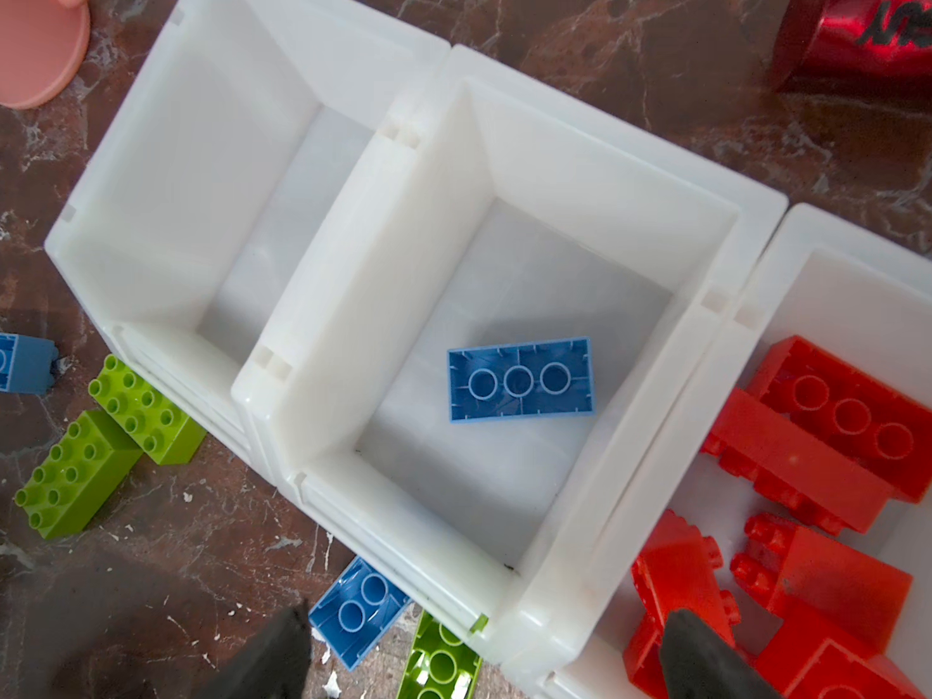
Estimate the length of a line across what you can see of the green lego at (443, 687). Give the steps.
Real span ≈ 3.1 cm
Edge pixels: (403, 675), (471, 696)
Span in pixels = √((471 − 403)² + (696 − 675)²) = 71 px
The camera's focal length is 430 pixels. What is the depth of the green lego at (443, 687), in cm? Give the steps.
Distance from the camera = focal length × real span / span in pixels = 430 × 3.1 / 71 = 18.8 cm
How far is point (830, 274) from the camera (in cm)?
12.7
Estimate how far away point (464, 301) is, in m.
0.22
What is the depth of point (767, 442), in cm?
15.9
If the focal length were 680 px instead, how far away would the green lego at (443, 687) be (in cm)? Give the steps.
Distance from the camera = focal length × real span / span in pixels = 680 × 3.1 / 71 = 29.7 cm
